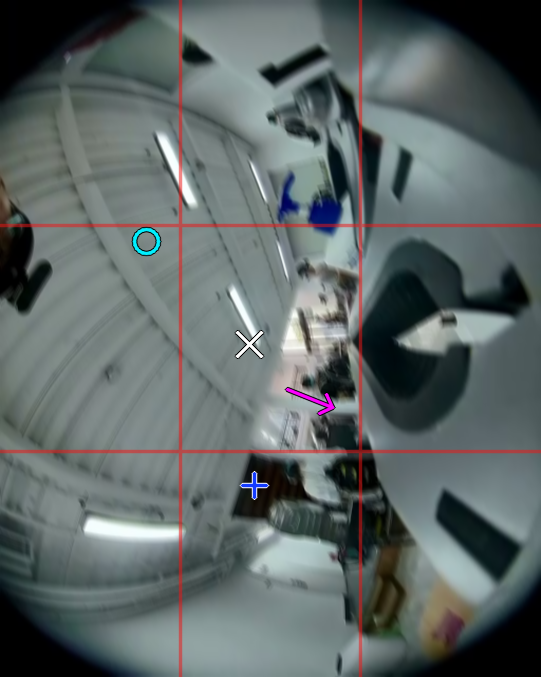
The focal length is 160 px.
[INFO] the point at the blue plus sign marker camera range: 2.4 m.
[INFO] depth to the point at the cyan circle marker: 1.3 m.
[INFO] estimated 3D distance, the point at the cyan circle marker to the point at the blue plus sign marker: 4.1 m.
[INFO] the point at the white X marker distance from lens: 3.2 m.
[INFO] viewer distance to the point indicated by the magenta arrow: 2.5 m.
